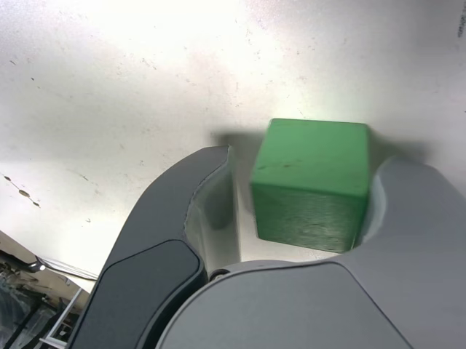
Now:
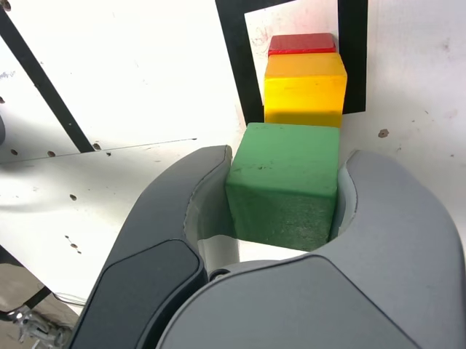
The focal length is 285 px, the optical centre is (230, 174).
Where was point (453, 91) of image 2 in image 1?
out of view
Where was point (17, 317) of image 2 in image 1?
[40, 269]
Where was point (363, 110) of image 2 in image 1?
out of view
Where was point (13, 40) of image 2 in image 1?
out of view
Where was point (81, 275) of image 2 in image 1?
[54, 237]
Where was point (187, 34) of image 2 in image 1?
out of view
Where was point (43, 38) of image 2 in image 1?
out of view
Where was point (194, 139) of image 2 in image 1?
out of view
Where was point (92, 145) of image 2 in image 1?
out of view
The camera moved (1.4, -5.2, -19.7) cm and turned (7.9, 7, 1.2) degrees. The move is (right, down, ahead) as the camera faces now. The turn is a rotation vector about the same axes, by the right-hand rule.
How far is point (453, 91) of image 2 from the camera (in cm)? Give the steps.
Match in image 1: out of view, so can't triangulate
Depth by eye ≈ 20.3 cm
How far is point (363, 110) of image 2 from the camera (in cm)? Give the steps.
Match in image 1: out of view, so can't triangulate
Depth by eye ≈ 22.3 cm
